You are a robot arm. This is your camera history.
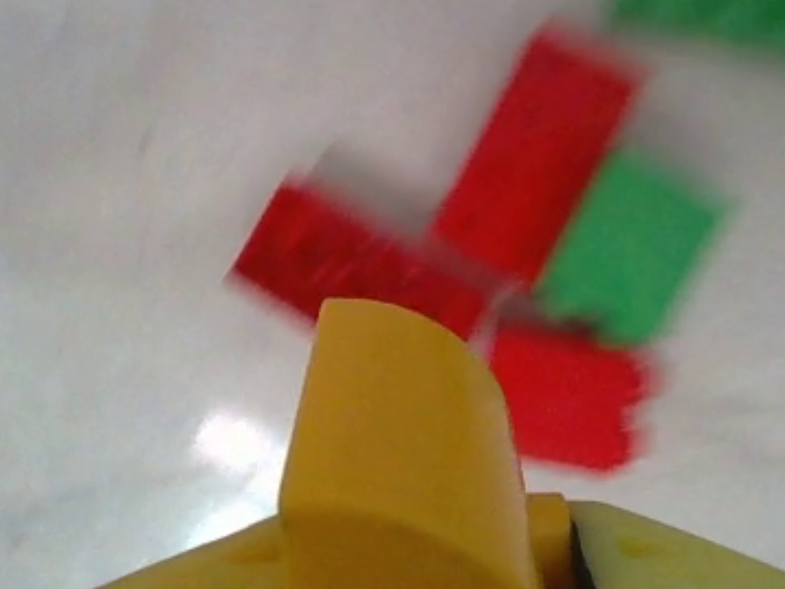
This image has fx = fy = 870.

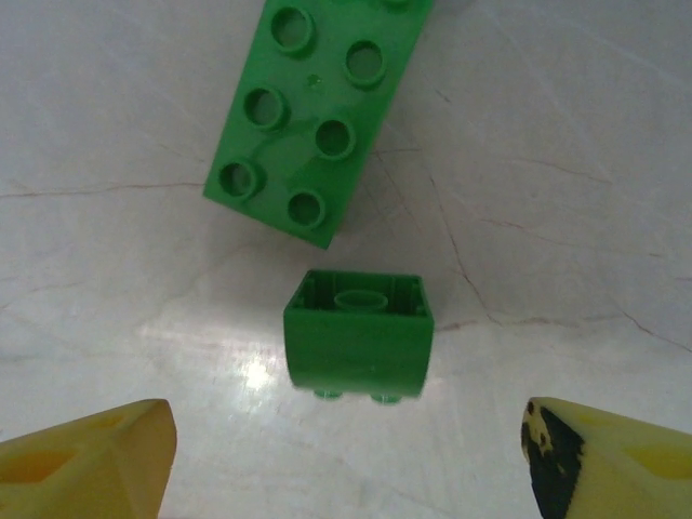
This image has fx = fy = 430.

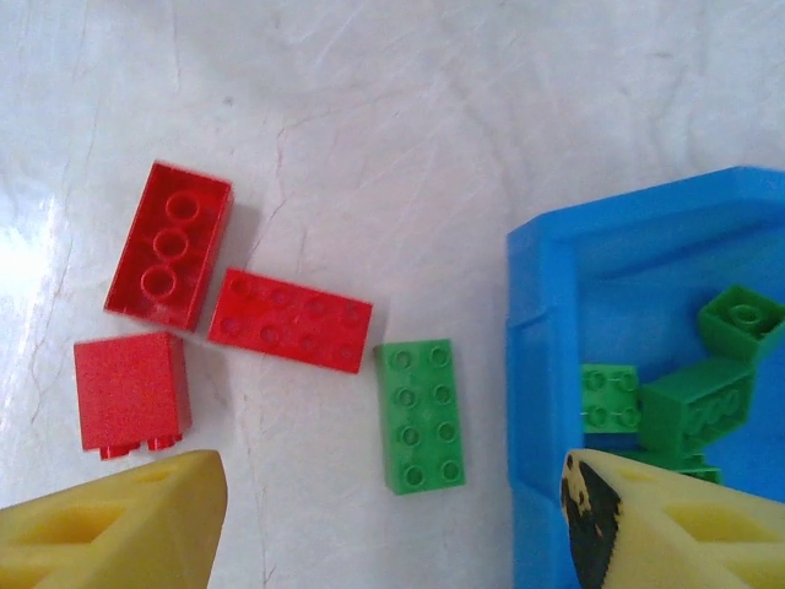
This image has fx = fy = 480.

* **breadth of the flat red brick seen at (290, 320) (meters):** 0.031
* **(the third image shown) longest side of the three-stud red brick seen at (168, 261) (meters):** 0.063
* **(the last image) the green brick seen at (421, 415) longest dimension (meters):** 0.063
